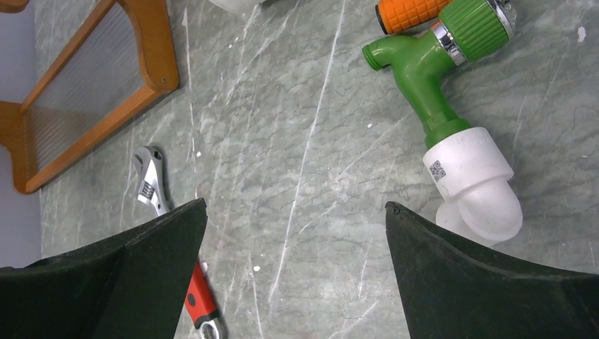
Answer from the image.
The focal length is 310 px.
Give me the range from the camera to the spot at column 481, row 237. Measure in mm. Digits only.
158
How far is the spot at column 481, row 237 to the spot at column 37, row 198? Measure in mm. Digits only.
840
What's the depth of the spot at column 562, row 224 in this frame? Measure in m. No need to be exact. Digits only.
0.17
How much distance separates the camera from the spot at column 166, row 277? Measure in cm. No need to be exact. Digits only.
11
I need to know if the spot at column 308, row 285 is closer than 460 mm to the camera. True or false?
True.
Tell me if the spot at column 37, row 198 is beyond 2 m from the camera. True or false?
False.
